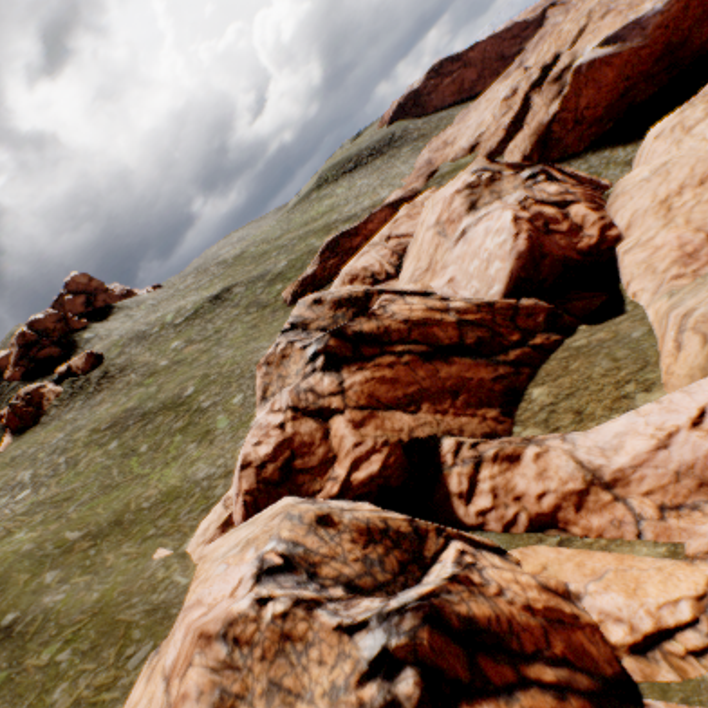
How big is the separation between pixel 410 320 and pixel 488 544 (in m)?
12.0

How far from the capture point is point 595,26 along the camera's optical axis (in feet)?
169

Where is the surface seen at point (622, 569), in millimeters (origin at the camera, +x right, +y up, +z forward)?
(7053, -5779, 15496)

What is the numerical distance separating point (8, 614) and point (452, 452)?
23.7 metres

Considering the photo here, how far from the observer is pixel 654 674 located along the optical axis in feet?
43.3

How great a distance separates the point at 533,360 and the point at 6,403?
59663mm

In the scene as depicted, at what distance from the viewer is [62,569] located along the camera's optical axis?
28612 mm

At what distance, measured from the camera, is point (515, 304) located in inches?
1098

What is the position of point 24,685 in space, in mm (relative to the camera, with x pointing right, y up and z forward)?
(-13838, -13904, 22007)

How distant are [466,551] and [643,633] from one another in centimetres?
438

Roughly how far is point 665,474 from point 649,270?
1274cm

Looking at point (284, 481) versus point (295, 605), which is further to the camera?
point (284, 481)

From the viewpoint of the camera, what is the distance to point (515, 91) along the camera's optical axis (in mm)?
58836

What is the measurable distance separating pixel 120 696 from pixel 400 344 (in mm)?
17799

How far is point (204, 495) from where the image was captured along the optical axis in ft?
98.1

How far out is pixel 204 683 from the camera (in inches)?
452

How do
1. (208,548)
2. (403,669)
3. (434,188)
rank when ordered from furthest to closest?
(434,188) > (208,548) > (403,669)

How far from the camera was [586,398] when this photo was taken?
22554 millimetres

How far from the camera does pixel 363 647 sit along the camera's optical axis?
36.4 feet

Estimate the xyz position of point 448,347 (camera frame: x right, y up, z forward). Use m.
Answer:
(4.02, 0.17, 25.70)

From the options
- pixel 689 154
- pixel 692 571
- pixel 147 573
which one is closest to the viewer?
pixel 692 571

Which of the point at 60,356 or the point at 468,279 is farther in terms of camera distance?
the point at 60,356

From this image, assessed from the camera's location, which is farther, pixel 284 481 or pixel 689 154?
pixel 689 154
